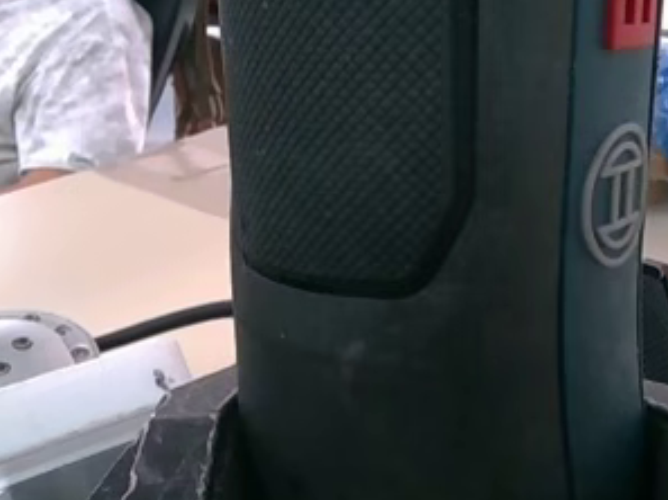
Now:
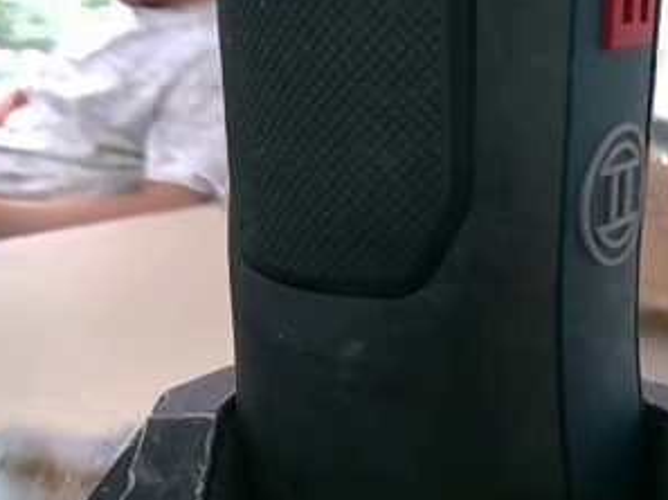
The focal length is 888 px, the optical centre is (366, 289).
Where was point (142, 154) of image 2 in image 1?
[13, 145]
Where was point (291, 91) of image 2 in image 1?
on the gripper
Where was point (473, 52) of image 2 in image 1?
on the gripper
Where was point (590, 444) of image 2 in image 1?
on the gripper
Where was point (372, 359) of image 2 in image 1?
on the gripper
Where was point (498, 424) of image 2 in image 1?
on the gripper
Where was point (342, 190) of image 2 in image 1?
on the gripper
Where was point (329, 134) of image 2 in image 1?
on the gripper
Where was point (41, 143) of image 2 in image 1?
out of view
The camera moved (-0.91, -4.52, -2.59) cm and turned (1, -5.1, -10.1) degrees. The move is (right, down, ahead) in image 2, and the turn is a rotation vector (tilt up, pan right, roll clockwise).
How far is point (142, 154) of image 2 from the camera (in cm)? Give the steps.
Same point in image 1: (13, 145)
Lens distortion: small
Without the rotation = (13, 145) rotated by (-1, 5.1, 10.1) degrees = (130, 114)
Disparity in y = 114 - 154 = -40 px
Pixels from centre = 114 - 289 = -175 px
Depth = (focal length · move down - pixels from centre · move ahead) / disparity = (888 · (-4.52) - (-175) · (-2.59)) / (-40) = (-4013.76 - 453.25) / (-40) = -4467.01 / (-40) = 111.7 cm
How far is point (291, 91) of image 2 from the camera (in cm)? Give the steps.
Same point in image 1: it moves with the camera, so can't triangulate
Depth ≈ 6.6 cm
